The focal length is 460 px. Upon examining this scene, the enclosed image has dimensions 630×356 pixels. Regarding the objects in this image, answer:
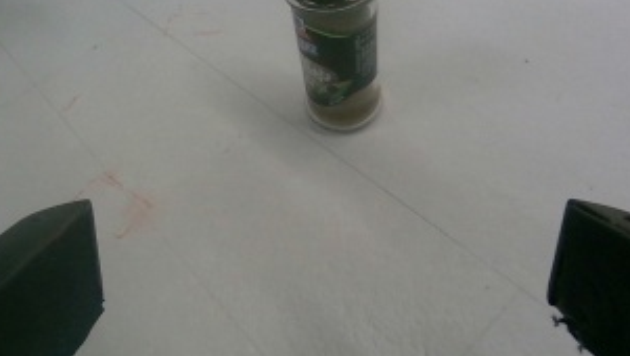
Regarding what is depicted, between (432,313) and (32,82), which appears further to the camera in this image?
(32,82)

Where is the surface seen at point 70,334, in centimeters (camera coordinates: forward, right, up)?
(7.5, -4.2, -2.7)

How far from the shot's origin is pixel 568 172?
214 millimetres

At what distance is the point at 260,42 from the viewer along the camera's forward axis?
11.70 inches

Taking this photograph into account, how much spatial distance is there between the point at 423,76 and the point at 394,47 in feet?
0.100

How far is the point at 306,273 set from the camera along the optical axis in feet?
0.652

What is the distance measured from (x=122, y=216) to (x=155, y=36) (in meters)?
0.149

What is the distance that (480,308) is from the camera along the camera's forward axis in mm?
182

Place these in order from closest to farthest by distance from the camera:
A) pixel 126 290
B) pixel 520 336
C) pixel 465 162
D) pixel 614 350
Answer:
1. pixel 614 350
2. pixel 520 336
3. pixel 126 290
4. pixel 465 162

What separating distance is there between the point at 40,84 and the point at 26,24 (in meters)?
0.084

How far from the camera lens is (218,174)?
0.777 ft

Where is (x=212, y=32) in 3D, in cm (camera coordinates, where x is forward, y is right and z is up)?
(31.0, -7.1, 10.0)

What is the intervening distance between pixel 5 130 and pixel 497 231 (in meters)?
0.292

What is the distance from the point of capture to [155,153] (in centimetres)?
25.1

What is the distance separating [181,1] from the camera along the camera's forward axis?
0.338 metres

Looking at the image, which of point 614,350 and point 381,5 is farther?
point 381,5

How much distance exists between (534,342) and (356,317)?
66mm

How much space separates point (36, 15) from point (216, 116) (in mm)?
211

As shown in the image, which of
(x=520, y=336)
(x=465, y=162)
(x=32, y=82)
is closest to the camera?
(x=520, y=336)

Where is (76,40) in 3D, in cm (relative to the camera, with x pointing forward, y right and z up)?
(32.4, -17.6, 10.1)

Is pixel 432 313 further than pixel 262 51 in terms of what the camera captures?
No

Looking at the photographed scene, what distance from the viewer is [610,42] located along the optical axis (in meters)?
0.259

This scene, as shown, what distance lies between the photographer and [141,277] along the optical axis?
0.678 ft
